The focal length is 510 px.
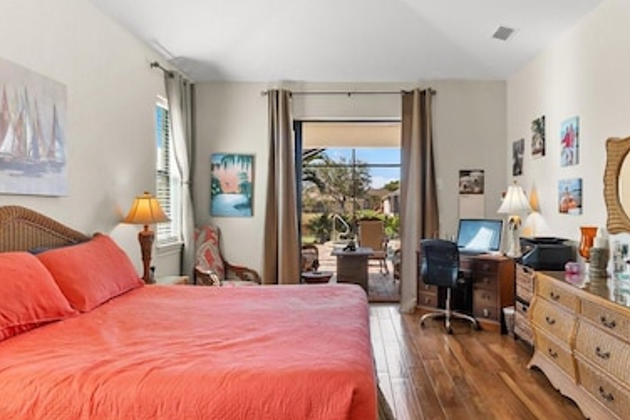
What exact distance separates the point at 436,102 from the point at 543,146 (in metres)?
1.63

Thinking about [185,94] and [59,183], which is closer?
[59,183]

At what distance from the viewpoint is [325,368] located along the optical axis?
180 centimetres

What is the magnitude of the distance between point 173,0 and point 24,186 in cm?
207

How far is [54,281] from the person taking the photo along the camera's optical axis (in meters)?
2.90

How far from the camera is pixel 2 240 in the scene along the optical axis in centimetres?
302

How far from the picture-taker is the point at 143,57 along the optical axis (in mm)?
5037

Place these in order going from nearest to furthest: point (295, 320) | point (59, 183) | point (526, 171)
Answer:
1. point (295, 320)
2. point (59, 183)
3. point (526, 171)

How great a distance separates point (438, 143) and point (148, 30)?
11.2 feet

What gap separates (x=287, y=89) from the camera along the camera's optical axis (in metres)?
6.30

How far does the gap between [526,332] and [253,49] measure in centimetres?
398

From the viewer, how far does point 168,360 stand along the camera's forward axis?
1970 mm

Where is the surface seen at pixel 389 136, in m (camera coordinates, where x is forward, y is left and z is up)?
(8.16, -1.22, 1.18)

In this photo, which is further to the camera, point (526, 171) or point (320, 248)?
point (320, 248)

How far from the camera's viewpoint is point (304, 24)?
17.4 feet

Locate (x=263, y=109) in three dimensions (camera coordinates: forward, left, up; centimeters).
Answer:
(638, 60, 123)

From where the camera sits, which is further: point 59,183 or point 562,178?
point 562,178

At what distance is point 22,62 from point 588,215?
4155 millimetres

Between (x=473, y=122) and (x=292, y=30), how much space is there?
2456 mm

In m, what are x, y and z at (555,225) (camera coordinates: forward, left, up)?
(4.67, -2.28, -0.14)

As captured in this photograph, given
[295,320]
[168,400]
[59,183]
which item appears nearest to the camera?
[168,400]

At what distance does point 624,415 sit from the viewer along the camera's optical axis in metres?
2.46

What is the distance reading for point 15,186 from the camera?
3.18 m
